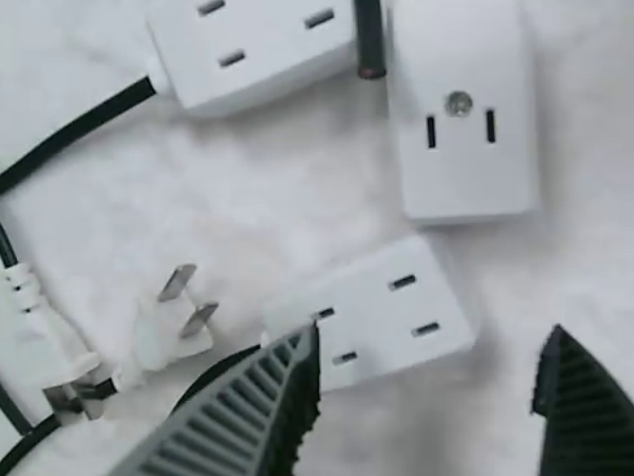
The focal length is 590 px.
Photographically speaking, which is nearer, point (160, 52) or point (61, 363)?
point (160, 52)

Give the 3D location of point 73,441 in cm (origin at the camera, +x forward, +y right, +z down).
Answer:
(19.9, -8.0, 6.7)

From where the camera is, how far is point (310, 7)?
0.125 m

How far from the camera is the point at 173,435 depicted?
0.322 feet

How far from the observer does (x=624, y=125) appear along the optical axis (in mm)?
124

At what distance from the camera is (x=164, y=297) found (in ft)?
0.530

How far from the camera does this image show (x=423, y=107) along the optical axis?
0.416 ft

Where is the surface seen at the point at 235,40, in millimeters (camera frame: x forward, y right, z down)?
(131, -18, -44)

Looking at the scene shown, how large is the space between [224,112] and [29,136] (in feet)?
0.202

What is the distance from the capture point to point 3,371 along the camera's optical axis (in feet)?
0.652

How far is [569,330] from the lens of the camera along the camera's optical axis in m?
0.139

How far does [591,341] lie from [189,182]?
0.108m

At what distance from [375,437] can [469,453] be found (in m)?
0.025

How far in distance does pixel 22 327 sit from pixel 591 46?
0.557ft

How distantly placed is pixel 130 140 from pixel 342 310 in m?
0.072

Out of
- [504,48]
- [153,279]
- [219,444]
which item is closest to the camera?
[219,444]

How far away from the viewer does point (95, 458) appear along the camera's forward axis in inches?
7.79

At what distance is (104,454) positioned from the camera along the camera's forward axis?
19.6cm

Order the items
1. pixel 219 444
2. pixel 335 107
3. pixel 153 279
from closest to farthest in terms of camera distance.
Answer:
pixel 219 444 → pixel 335 107 → pixel 153 279

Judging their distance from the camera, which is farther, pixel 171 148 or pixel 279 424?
pixel 171 148

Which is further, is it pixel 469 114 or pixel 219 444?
pixel 469 114

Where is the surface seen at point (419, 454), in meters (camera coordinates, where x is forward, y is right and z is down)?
(0.160, 0.028, 0.058)

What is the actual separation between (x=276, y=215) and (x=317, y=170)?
16 millimetres
